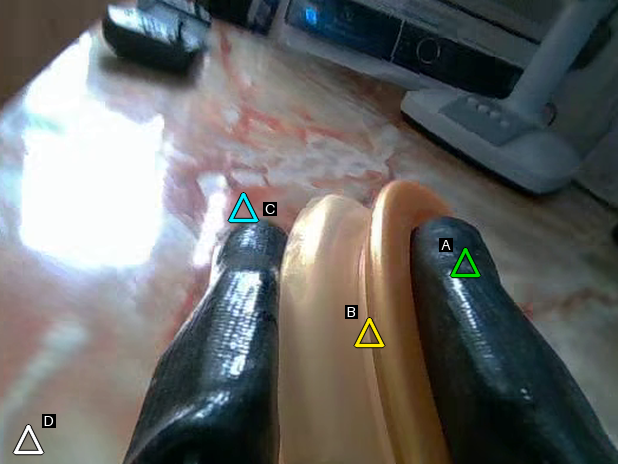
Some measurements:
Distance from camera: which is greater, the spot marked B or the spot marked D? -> spot marked D
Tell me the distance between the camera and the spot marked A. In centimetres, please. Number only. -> 8.2
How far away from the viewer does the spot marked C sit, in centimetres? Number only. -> 32.3
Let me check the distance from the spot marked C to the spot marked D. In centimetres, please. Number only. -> 19.2
